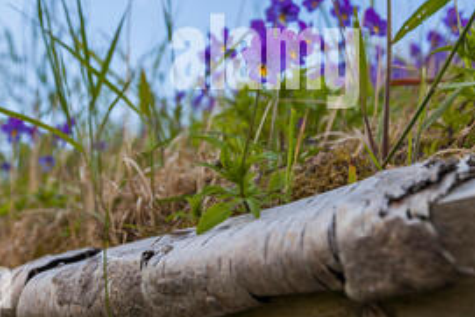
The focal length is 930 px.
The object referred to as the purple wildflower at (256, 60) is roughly 27 mm long.
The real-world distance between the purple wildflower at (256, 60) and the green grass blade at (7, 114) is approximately 148 mm.
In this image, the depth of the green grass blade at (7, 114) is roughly 507 mm.
